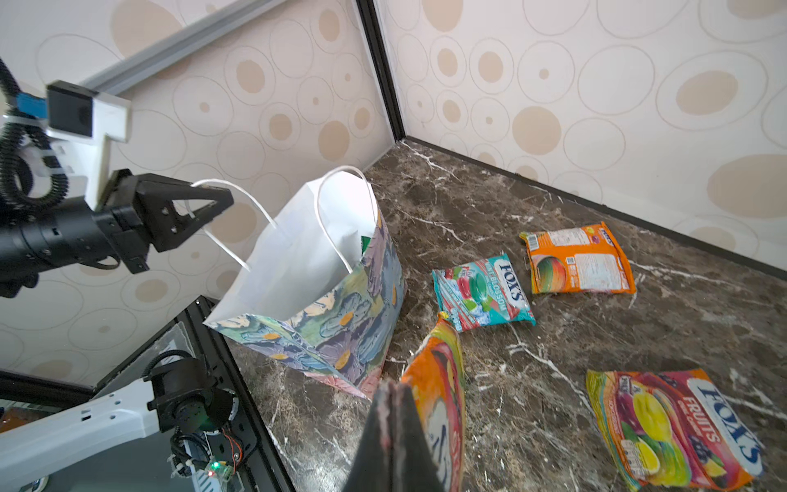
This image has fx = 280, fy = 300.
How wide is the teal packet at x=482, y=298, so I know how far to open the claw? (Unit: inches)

Approximately 5.6 in

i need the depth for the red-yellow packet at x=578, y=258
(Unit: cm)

Approximately 47.4 cm

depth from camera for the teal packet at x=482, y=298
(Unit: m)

Approximately 0.480 m

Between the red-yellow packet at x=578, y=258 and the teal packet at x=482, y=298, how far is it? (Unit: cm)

Approximately 17.6 cm

